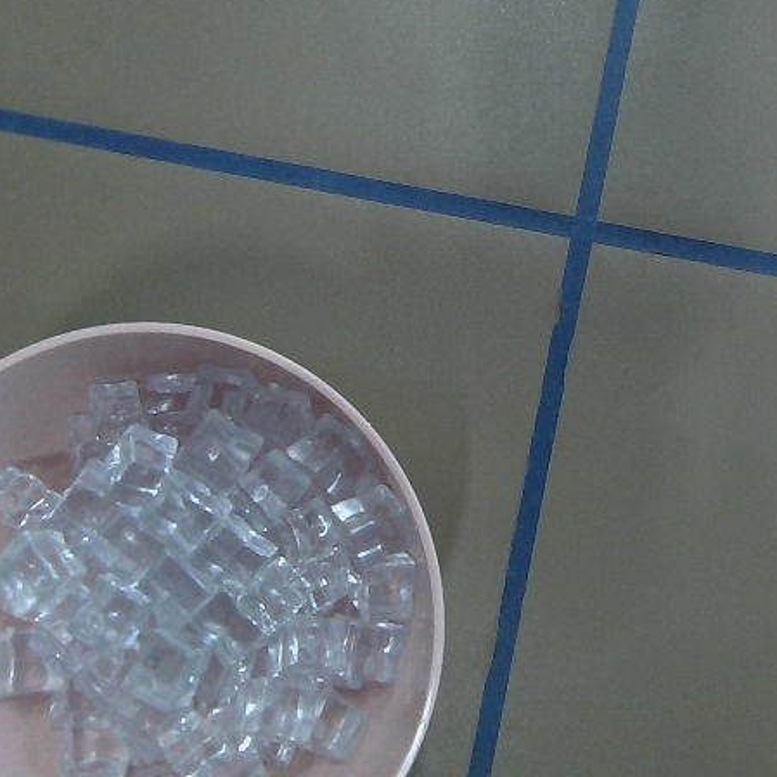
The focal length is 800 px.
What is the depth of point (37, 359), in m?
0.274
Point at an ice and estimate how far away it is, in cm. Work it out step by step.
Pixel: (25, 668)
Edges: (17, 629), (26, 694)
Apparent size = √((26 - 17)² + (694 - 629)²) = 66 px
Actual size ≈ 2.5 cm
Distance = focal length · actual size / apparent size = 800 · 2.5 / 66 = 30.3 cm
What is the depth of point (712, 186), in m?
0.364
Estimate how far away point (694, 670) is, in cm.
35.7
